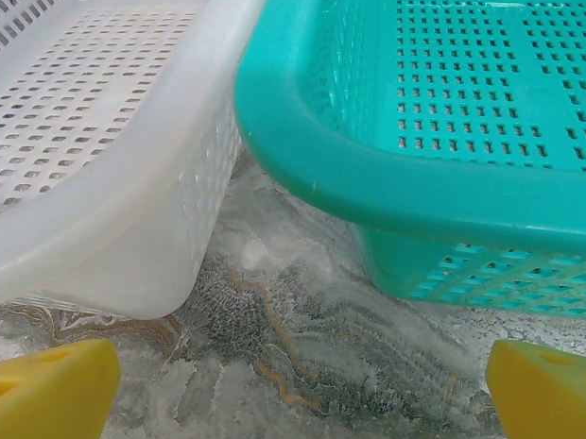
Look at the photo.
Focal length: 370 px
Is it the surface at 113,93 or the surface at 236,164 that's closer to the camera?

surface at 236,164

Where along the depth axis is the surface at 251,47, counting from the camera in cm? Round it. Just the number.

8

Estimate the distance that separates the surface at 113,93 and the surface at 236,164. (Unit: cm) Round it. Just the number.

11

